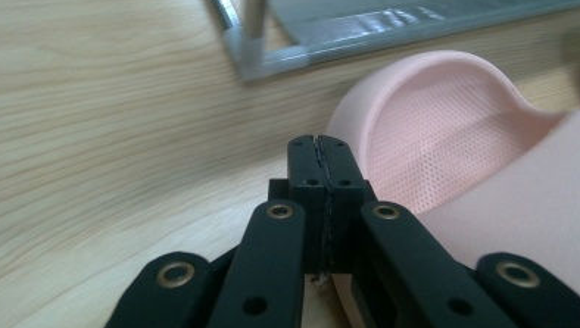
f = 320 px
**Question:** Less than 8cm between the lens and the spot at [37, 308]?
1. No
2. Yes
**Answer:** 1

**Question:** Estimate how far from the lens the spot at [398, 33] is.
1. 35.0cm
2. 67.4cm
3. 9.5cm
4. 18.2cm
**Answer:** 4

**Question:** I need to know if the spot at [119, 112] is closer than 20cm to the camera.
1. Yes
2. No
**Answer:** 1

